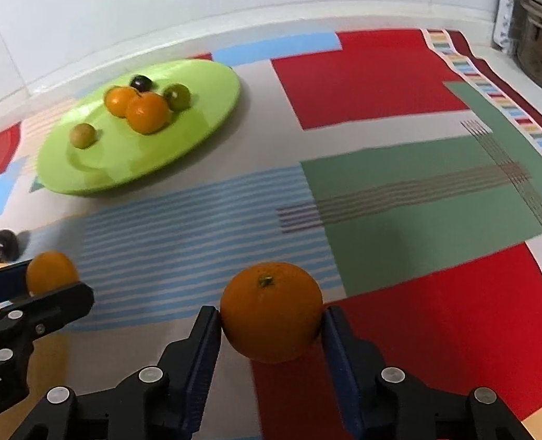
Q1. Nearer to camera: the surface at (56, 373), or the surface at (261, 16)?
A1. The surface at (56, 373)

Q2. which is nearer, the surface at (36, 58) or the surface at (32, 396)
A2. The surface at (32, 396)

Q3. In this picture, how far from the camera is the surface at (231, 386)?
A3. 14.0cm

